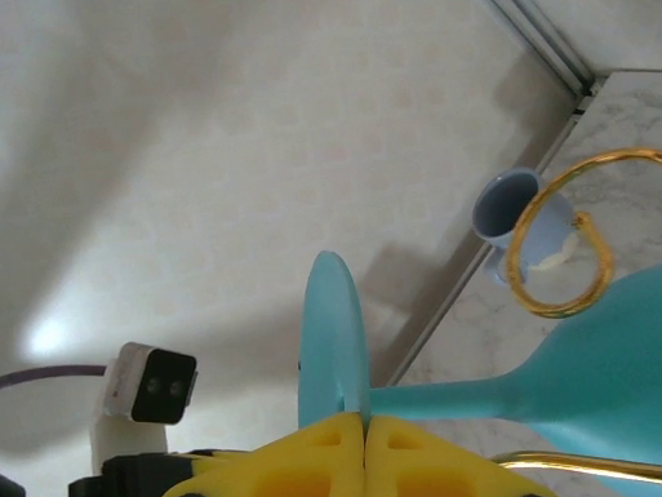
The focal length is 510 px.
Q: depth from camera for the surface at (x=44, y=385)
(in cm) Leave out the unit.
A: 59.1
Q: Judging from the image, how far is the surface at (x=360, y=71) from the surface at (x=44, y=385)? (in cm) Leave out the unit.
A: 51.4
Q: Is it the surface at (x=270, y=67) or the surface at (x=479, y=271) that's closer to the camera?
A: surface at (x=270, y=67)
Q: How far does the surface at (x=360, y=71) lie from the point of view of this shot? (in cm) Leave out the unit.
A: 60.5
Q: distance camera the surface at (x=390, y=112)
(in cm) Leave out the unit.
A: 63.5
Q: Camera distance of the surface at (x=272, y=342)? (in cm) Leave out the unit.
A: 68.0
